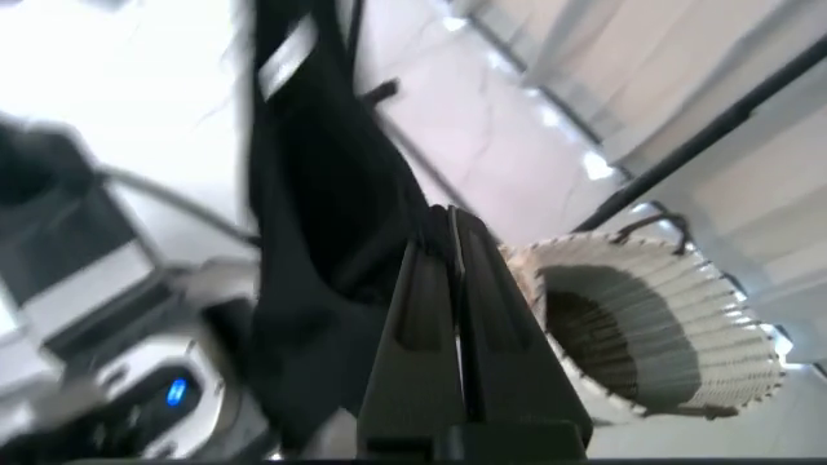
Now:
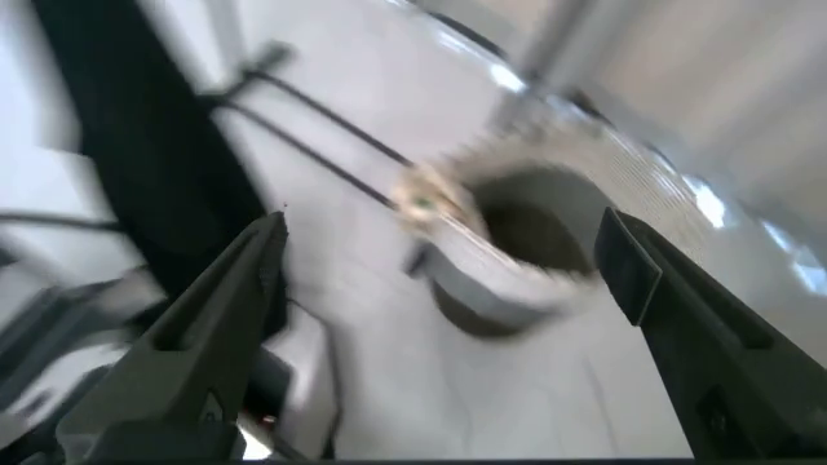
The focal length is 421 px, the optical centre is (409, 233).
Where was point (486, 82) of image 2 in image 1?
[575, 163]
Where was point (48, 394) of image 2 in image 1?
[125, 369]
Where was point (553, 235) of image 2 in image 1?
[607, 336]
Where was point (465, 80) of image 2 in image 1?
[555, 157]
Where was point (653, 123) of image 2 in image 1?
[737, 249]
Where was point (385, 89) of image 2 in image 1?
[476, 146]
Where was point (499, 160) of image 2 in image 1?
[578, 253]
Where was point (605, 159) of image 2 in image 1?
[685, 280]
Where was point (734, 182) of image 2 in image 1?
[814, 335]
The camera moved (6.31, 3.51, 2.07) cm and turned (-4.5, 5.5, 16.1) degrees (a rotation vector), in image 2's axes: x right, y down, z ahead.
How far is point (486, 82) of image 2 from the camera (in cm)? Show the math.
Same point in image 1: (575, 163)
Lens distortion: small
Corrected for the turn = (575, 163) rotated by (4.5, -5.5, -16.1) degrees = (503, 94)
Shift in x = 503 - 486 = 17 px
Pixels from centre = 503 - 409 = 94 px
Depth = (focal length * move right - pixels from centre * move ahead) / shift = (421 * 6.31 - 94 * 2.07) / 17 = (2656.51 - 194.58) / 17 = 2461.93 / 17 = 144.8 cm
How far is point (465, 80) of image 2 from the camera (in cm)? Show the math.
Same point in image 1: (555, 157)
Lens distortion: small
Corrected for the turn = (555, 157) rotated by (4.5, -5.5, -16.1) degrees = (483, 93)
Shift in x = 483 - 465 = 18 px
Pixels from centre = 483 - 409 = 74 px
Depth = (focal length * move right - pixels from centre * move ahead) / shift = (421 * 6.31 - 74 * 2.07) / 18 = (2656.51 - 153.18) / 18 = 2503.33 / 18 = 139.1 cm
